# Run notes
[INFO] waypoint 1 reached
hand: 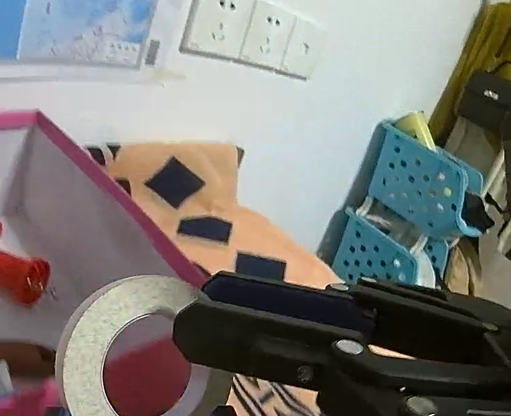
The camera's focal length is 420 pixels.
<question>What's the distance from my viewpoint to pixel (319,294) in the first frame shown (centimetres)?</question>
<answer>~14.1 centimeters</answer>
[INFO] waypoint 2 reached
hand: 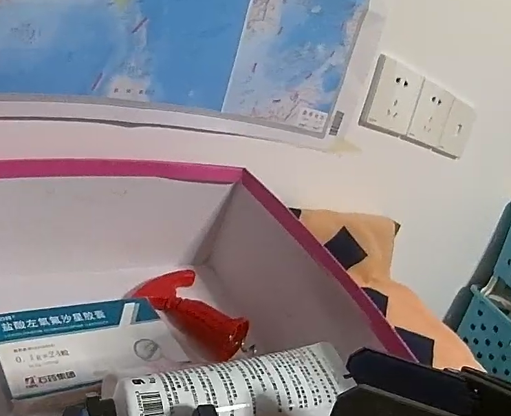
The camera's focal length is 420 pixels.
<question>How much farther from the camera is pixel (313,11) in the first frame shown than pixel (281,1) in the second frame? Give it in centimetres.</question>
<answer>20.2 centimeters</answer>
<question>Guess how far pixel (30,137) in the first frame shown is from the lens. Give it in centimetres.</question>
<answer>~31.3 centimeters</answer>
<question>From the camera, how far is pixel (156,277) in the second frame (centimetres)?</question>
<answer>~34.3 centimeters</answer>
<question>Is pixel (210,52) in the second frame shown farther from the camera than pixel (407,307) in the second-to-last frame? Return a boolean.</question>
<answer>True</answer>
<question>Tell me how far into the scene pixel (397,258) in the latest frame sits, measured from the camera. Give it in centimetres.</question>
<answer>~66.7 centimeters</answer>
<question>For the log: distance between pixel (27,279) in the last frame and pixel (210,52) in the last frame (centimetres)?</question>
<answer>~24.1 centimeters</answer>
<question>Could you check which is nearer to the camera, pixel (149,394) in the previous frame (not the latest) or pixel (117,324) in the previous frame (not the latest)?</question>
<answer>Pixel (117,324) in the previous frame (not the latest)</answer>
